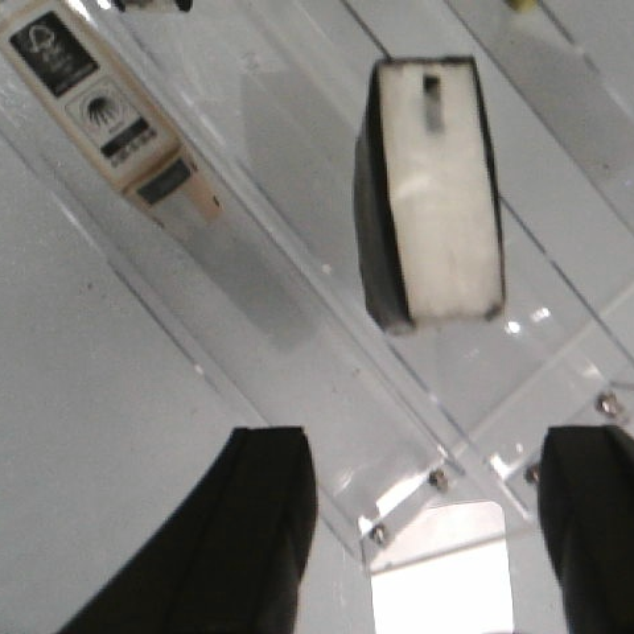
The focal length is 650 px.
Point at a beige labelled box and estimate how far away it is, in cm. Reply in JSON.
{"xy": [106, 111], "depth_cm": 19.3}
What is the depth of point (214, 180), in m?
0.281
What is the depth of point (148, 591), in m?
0.076
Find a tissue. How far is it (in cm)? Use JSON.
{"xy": [436, 192], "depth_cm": 14.1}
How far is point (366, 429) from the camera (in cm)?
28.2
